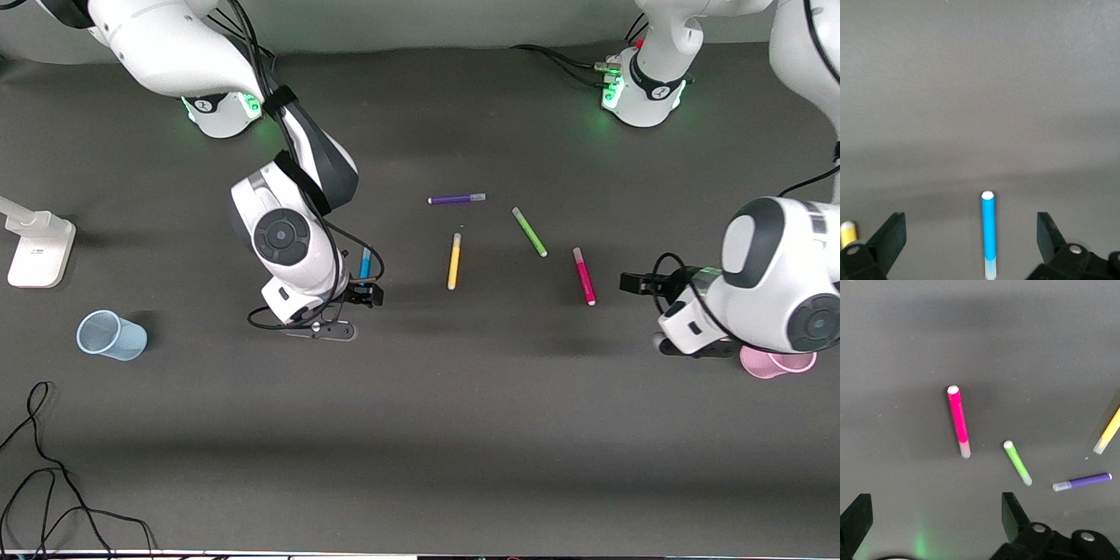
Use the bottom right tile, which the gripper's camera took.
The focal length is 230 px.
Query: How far must the end effector move forward until its tips are level with the pink marker @ (959, 420), in inches?
Result: 7 in.
Query: Going by the picture from the wrist, should the gripper shift up or shift down to point at the pink marker @ (959, 420)?
Result: Up.
